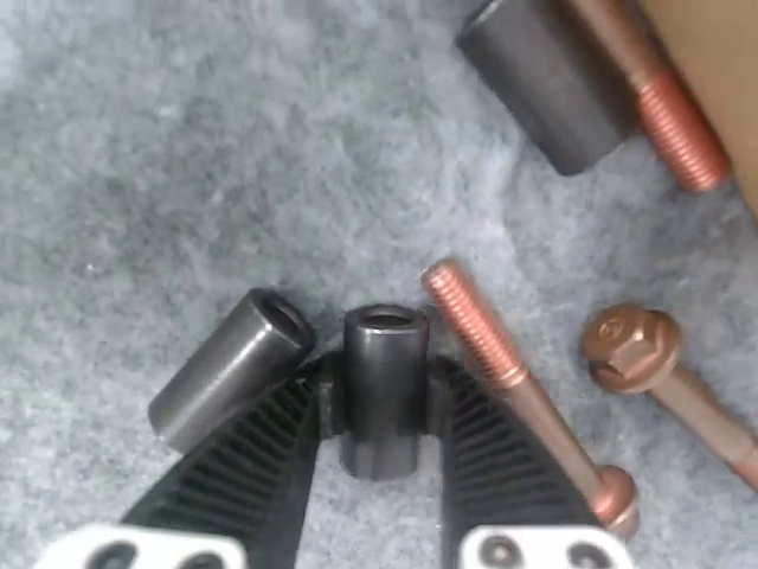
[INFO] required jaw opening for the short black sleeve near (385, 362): 1.9 cm.
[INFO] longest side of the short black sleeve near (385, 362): 3.8 cm.
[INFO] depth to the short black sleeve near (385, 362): 10.8 cm.
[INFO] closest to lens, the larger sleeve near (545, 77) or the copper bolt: The larger sleeve.
